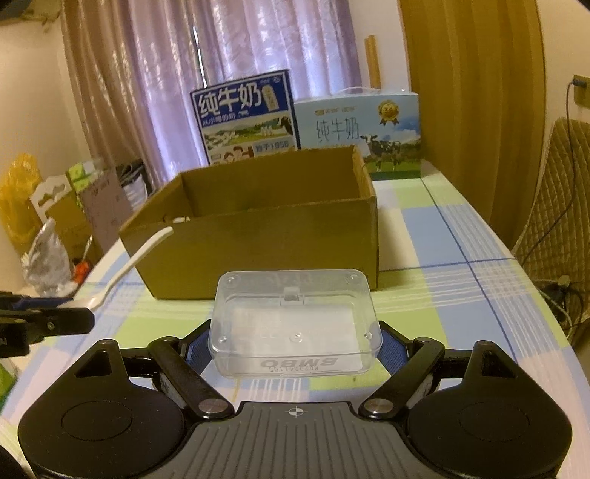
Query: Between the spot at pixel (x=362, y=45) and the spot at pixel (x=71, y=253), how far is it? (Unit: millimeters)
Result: Around 1689 mm
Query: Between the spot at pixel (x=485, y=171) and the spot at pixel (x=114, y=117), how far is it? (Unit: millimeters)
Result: Around 2039 mm
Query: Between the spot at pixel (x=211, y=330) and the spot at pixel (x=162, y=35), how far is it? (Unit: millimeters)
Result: Around 1783 mm
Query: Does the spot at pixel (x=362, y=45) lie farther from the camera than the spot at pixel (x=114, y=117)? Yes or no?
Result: No
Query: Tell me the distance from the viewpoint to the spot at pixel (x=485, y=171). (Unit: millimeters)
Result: Around 722 mm
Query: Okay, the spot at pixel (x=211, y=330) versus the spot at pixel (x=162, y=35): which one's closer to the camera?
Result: The spot at pixel (x=211, y=330)
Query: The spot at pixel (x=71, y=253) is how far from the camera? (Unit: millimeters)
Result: Around 1053 mm
